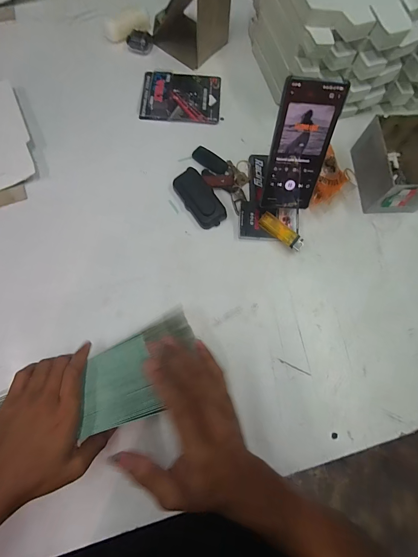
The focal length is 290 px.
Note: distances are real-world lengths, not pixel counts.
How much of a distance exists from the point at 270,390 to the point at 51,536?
0.336m

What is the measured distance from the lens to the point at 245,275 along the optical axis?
468 millimetres

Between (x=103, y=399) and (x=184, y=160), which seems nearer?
(x=103, y=399)

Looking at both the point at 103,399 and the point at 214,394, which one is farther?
the point at 103,399

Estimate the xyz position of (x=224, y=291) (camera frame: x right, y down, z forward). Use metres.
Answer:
(0.025, 0.021, 0.459)

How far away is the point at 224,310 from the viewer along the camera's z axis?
0.451 m

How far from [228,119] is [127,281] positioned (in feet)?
1.223

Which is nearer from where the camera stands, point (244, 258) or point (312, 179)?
point (312, 179)

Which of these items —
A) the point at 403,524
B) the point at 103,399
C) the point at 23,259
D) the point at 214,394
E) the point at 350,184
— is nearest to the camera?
the point at 214,394

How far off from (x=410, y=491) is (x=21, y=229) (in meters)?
1.359

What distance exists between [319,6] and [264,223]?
1.053ft

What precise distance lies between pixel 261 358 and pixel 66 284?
1.063 ft

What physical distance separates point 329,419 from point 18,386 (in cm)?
40.4

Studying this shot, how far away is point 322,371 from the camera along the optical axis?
42.9 centimetres

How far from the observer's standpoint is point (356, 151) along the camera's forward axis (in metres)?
0.529

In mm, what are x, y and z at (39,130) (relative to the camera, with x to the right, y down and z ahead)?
(-310, -271, 522)

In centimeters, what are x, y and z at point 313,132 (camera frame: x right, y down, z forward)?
(13.4, -18.7, 36.5)

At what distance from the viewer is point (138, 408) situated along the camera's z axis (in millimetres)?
323

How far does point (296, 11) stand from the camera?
441 millimetres

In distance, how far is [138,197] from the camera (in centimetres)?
50.1

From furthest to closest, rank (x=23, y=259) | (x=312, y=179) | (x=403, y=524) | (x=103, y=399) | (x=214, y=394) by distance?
(x=403, y=524) > (x=23, y=259) > (x=312, y=179) > (x=103, y=399) > (x=214, y=394)

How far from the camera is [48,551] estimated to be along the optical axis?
355mm

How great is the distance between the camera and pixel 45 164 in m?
0.508
